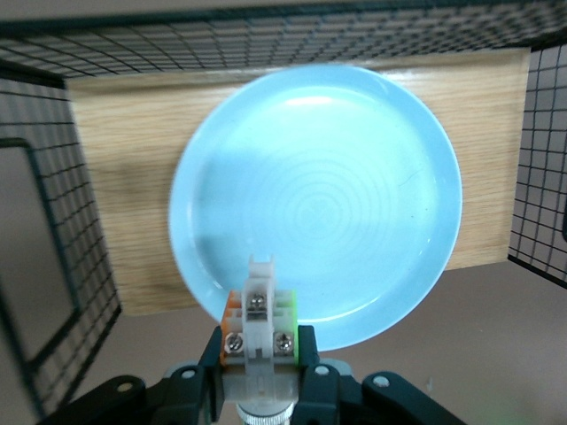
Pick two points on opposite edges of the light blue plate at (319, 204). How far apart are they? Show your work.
Physical size ≈ 18.5 cm
Edge pixels: (179, 163), (455, 242)
Size in the image = √((455 − 179)² + (242 − 163)²) = 287 px
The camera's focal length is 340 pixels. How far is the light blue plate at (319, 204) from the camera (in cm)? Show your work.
Distance from the camera = focal length × physical size ÷ size in the image = 340 × 18.5 ÷ 287 = 21.9 cm
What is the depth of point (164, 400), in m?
0.098
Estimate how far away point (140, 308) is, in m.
0.231
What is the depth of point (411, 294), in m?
0.241
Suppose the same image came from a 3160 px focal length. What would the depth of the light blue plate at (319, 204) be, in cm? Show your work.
Distance from the camera = focal length × physical size ÷ size in the image = 3160 × 18.5 ÷ 287 = 203.7 cm
